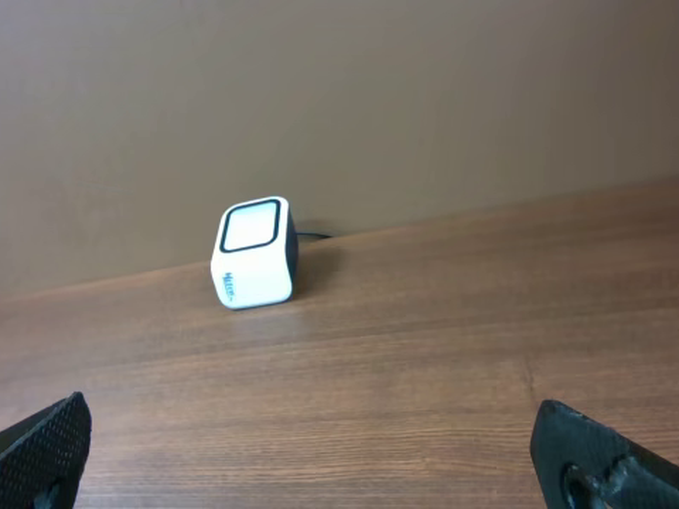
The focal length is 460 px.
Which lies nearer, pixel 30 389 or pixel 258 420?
pixel 258 420

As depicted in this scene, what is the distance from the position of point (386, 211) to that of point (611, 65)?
29.6 cm

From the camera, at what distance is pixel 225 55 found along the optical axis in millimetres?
540

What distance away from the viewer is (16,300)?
2.381 ft

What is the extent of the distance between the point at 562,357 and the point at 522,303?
0.248 ft

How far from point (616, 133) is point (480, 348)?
0.35m

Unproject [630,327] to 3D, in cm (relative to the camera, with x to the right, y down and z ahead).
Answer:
(22.0, 5.5, 36.1)

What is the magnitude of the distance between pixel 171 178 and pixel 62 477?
1.926 feet

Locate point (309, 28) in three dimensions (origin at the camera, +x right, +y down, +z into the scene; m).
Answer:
(-0.035, -0.258, 0.520)

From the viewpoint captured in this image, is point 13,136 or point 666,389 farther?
point 13,136

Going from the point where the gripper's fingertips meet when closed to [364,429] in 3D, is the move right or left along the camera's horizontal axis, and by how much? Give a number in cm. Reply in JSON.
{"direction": "right", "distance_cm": 2.3}

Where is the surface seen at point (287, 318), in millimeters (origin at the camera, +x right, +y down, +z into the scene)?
(-55, 68, 484)

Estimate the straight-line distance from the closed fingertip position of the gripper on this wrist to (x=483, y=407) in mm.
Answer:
262

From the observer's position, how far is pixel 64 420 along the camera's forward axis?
82mm

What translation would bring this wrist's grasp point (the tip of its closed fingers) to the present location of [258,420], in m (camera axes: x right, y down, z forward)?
(-0.059, 0.097, 0.265)

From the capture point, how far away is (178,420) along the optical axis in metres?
0.38

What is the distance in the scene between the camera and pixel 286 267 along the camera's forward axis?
499 millimetres

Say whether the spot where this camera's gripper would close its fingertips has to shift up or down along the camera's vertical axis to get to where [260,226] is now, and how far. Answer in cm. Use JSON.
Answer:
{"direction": "up", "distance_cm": 6.7}

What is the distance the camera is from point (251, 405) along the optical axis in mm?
379

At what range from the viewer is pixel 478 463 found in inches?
11.27

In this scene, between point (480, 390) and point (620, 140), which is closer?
point (480, 390)

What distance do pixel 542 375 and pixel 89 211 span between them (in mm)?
625

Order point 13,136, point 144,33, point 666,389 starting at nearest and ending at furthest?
point 666,389
point 144,33
point 13,136

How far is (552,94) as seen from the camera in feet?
1.75

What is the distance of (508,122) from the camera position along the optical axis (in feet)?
1.81

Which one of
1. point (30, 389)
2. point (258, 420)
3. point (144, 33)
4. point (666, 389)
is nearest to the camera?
point (666, 389)

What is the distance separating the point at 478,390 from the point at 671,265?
22.4 cm
